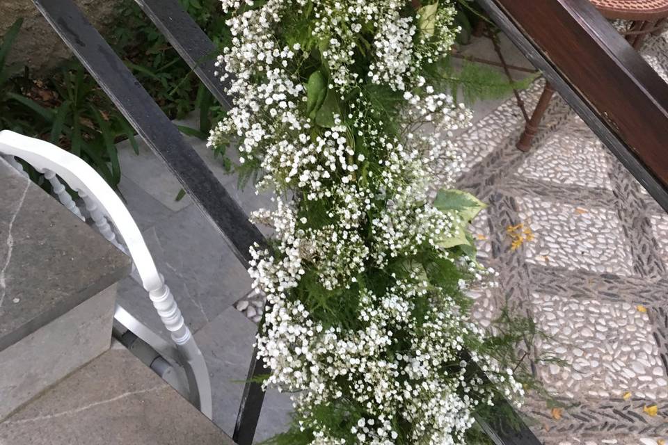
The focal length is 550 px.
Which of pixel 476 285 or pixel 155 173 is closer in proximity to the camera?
pixel 476 285

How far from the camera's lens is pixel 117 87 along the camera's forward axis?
1.18m

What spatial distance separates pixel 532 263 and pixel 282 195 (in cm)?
187

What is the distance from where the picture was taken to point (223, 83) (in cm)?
111

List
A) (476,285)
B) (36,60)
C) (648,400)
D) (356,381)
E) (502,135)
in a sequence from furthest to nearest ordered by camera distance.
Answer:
(502,135), (36,60), (648,400), (476,285), (356,381)

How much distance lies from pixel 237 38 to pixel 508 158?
91.5 inches

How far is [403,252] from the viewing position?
0.90 metres

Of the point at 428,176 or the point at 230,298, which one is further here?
the point at 230,298

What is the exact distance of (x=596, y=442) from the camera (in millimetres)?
1983

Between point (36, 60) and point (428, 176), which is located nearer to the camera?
point (428, 176)

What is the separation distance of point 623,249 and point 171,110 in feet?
7.61

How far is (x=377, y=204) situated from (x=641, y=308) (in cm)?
201

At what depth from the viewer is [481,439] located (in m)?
0.98

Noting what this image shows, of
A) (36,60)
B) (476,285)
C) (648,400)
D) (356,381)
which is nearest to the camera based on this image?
(356,381)

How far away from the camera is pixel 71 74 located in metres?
2.53

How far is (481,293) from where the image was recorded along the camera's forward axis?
2.38 meters

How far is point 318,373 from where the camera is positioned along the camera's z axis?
0.85 m

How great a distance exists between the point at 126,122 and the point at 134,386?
1696 mm

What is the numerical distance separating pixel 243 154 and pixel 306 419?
450 mm

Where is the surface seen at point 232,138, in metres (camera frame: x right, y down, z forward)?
(-0.19, -0.16, 1.02)

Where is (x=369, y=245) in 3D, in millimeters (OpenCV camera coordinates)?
(58, 38, 913)

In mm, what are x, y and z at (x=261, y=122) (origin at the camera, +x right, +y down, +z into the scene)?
(-120, -166, 911)

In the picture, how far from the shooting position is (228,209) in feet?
3.53
